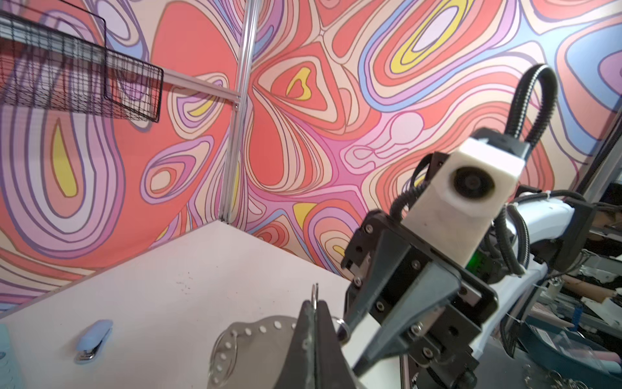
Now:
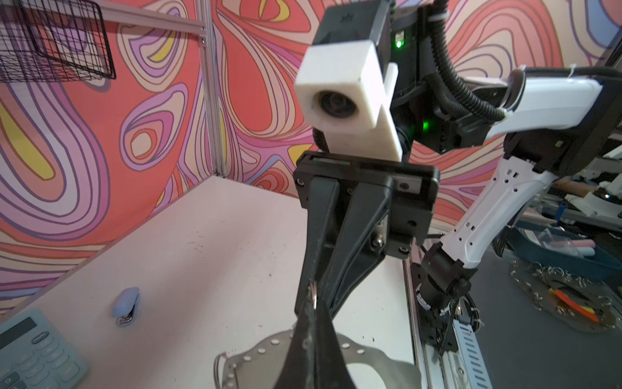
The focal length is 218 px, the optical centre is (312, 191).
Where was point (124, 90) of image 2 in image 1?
[161, 133]
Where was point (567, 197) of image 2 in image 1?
[583, 300]
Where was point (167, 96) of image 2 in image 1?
[195, 144]
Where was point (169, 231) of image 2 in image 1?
[161, 267]
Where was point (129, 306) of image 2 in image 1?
[96, 341]
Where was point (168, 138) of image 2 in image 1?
[185, 179]
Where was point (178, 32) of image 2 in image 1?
[217, 97]
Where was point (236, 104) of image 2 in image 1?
[253, 159]
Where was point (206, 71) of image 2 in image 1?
[233, 129]
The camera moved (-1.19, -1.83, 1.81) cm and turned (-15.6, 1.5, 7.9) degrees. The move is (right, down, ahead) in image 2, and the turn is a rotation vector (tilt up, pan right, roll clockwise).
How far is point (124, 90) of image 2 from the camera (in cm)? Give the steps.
Same point in image 1: (161, 133)
Lens distortion: small
Corrected for the turn = (161, 133) rotated by (15.6, -1.5, -7.9) degrees = (124, 87)
Parallax in y = 87 - 90 = -3 px, too small to triangulate
Depth by eye: about 51.3 cm
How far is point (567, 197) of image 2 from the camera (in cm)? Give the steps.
Same point in image 1: (583, 300)
Lens distortion: small, but non-square pixels can throw off triangulation
Depth by eye: about 97.7 cm
